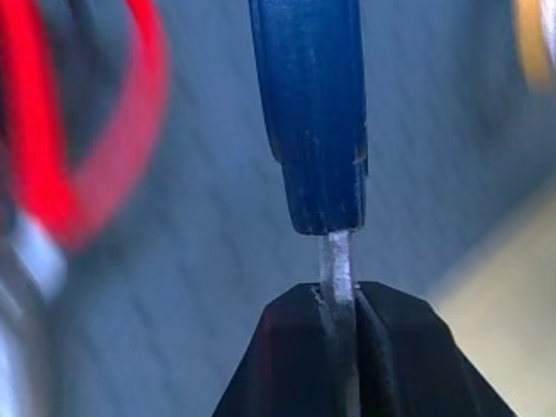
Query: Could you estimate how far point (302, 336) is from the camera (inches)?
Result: 3
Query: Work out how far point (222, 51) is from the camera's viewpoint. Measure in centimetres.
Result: 24
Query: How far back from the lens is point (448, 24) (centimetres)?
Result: 33
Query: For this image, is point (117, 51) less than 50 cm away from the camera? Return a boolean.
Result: True
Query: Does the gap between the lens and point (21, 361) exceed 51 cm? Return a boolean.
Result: False
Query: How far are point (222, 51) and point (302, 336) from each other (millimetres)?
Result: 176
